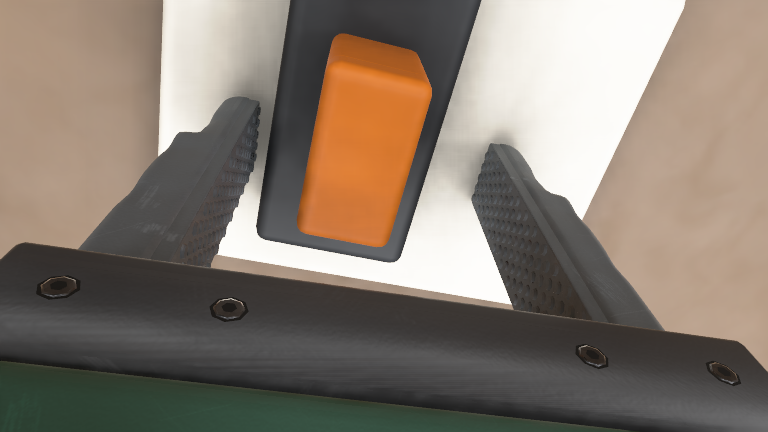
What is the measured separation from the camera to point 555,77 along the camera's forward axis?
17.4 cm

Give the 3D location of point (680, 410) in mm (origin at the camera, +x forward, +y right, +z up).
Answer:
(68, 39, -25)

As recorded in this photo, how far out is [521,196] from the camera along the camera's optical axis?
0.148 m

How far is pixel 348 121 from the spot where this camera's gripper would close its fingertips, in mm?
68

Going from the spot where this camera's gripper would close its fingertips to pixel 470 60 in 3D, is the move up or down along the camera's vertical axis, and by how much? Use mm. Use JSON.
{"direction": "up", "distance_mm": 28}

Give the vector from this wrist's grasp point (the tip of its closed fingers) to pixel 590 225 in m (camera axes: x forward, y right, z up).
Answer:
(0.039, 0.092, -0.026)

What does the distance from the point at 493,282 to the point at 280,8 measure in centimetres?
13.0

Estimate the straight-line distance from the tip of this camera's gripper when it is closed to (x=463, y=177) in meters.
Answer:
0.035

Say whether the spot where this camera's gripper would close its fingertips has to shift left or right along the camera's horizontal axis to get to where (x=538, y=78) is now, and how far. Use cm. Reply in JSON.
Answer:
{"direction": "right", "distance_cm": 5.5}

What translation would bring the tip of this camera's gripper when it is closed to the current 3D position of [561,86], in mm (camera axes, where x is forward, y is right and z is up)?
(-9, 63, 21)

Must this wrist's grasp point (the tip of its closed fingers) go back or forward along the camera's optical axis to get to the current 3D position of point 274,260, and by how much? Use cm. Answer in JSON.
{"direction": "forward", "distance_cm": 2.1}

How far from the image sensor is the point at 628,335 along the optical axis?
0.264 ft

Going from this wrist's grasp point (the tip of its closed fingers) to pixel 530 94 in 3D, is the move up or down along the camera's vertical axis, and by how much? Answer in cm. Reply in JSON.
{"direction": "up", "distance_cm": 1.9}

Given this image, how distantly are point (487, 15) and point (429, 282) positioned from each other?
0.338ft

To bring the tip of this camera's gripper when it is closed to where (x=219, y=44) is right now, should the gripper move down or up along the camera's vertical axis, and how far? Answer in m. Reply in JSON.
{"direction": "up", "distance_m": 0.032}

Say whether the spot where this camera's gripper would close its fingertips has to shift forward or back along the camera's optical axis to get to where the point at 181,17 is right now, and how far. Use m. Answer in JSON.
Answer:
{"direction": "back", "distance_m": 0.024}

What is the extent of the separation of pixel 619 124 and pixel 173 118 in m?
0.152

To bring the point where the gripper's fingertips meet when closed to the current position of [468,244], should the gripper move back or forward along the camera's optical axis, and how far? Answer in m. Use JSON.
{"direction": "forward", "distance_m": 0.020}

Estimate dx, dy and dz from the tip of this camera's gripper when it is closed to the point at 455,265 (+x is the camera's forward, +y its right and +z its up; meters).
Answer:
(0.025, 0.033, -0.042)

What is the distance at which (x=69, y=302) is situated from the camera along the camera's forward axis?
0.208 ft
